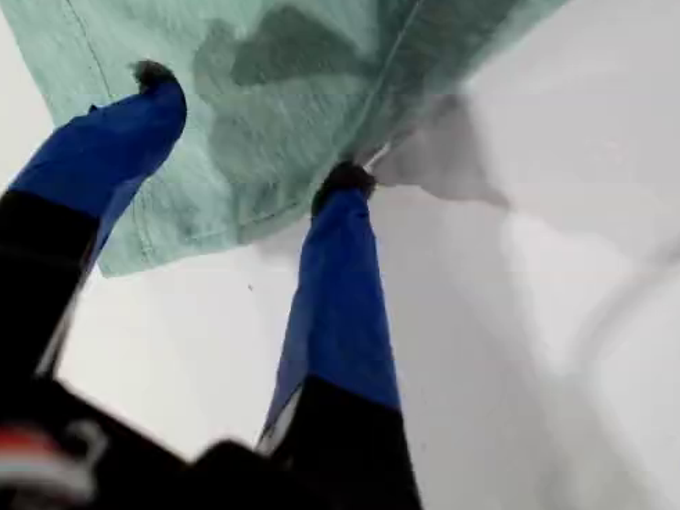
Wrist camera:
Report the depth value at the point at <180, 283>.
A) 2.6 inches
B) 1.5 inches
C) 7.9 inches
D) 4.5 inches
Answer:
C)
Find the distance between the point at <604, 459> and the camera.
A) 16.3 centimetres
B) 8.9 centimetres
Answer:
A)
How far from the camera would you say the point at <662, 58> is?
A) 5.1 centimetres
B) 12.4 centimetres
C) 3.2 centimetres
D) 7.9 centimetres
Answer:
B)
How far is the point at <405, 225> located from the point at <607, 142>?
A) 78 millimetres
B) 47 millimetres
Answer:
B)
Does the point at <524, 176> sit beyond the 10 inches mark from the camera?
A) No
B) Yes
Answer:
A)
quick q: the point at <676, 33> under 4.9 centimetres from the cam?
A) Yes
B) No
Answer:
B)
